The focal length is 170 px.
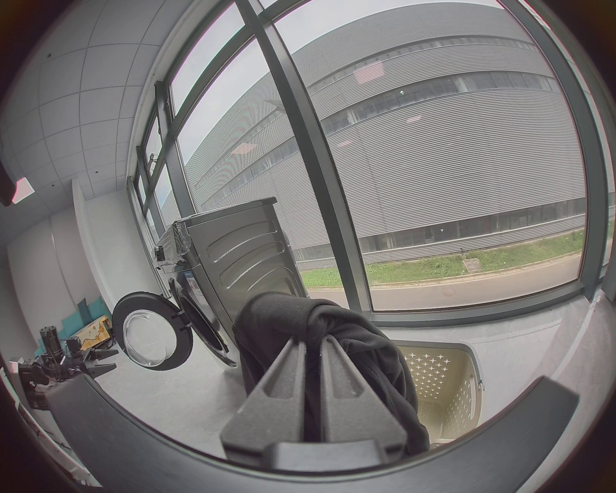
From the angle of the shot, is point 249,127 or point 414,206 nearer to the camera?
point 414,206

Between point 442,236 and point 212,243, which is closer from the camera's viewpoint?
point 212,243

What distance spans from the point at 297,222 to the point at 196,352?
1.332m

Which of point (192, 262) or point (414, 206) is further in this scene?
point (414, 206)

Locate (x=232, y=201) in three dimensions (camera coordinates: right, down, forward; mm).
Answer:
(-569, -338, 1168)

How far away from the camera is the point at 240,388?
2.295 ft

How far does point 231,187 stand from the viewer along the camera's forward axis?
3.684 feet

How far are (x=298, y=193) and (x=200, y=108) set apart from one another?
128.0cm

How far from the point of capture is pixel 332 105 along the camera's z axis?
1.941 ft

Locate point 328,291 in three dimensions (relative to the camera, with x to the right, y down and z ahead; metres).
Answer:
(0.124, 0.280, 1.018)

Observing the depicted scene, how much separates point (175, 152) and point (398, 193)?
2084mm

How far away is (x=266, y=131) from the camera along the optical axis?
0.822 metres

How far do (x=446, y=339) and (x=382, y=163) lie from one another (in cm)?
86.9

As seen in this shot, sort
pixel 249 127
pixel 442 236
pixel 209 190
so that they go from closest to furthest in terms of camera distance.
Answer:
1. pixel 442 236
2. pixel 249 127
3. pixel 209 190

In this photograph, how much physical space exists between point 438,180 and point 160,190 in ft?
9.816

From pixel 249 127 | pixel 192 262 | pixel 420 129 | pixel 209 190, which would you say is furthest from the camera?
pixel 209 190

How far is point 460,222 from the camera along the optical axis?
0.539m

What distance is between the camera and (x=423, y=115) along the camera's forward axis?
458mm

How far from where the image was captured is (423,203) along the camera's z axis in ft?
1.940

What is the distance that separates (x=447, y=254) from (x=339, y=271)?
1.667ft

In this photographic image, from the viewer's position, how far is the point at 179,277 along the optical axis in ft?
1.460

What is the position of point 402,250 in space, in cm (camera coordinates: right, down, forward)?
(43.8, 1.8, 71.0)

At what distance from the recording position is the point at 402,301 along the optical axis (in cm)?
80.3
